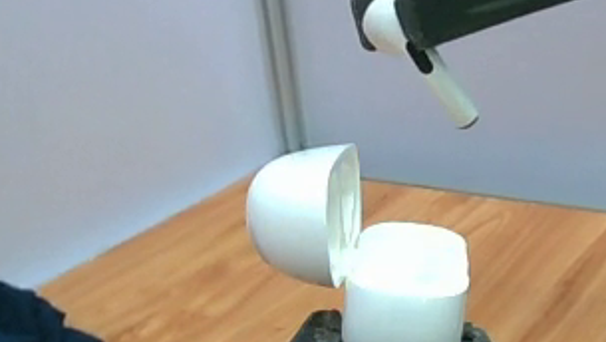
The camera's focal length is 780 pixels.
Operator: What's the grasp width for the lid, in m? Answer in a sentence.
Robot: From the image, the width of the lid is estimated at 0.02 m.
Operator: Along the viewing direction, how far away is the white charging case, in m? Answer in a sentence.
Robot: The z-distance from the camera to the white charging case is 0.12 m.
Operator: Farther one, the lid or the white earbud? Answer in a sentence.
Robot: Comparing how far the lid and the white earbud are from the camera, the farther is the white earbud.
